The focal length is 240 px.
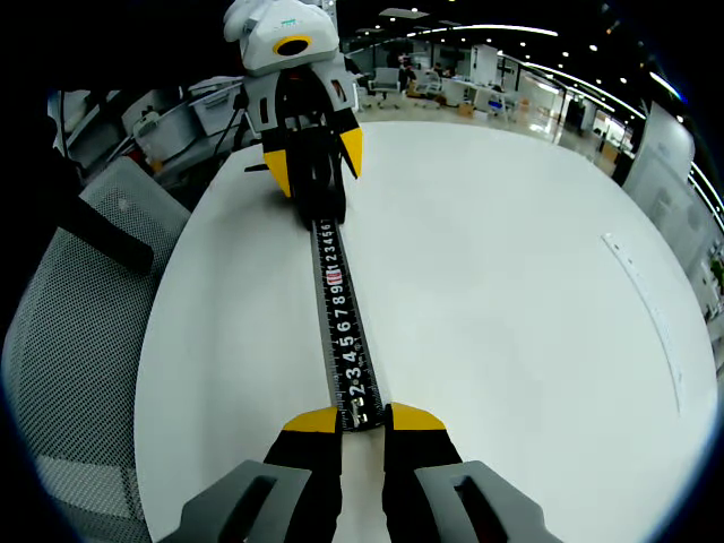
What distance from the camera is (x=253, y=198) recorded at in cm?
27.0

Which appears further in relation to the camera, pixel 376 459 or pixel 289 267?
pixel 289 267

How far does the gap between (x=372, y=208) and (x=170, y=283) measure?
0.763 feet

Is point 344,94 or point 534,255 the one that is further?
point 534,255

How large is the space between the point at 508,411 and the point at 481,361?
1.56 inches

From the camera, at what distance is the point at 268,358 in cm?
14.7

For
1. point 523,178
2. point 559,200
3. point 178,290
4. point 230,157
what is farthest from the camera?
point 230,157

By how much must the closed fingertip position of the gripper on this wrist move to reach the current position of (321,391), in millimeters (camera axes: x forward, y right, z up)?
(8, -30, 0)

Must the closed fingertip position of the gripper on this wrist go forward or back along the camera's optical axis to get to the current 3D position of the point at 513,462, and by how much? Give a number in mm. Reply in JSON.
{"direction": "back", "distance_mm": 29}

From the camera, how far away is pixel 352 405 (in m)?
0.115

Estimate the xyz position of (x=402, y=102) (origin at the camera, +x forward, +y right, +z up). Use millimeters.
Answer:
(3236, 650, 3282)

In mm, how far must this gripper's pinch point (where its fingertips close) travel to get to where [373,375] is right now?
14

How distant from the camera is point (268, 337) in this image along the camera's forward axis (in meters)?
0.156

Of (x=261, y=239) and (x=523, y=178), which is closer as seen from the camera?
(x=261, y=239)

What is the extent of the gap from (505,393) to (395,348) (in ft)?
0.263

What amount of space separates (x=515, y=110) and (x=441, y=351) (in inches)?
206.27

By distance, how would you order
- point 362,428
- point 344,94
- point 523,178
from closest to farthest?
1. point 362,428
2. point 344,94
3. point 523,178

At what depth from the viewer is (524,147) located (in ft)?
1.323

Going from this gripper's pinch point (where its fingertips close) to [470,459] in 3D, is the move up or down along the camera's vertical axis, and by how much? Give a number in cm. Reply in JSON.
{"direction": "down", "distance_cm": 3.7}

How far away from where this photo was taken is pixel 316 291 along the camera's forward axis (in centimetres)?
17.5

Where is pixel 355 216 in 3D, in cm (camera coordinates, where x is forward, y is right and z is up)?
(22.9, -0.9, 7.1)

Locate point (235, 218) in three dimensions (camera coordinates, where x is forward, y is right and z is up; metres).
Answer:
(0.247, -0.154, 0.083)

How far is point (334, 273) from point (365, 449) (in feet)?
0.397

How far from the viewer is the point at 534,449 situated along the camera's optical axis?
0.098 metres

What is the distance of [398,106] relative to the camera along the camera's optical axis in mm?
3119

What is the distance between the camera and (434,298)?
0.170 m

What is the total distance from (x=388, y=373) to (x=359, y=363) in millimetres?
22
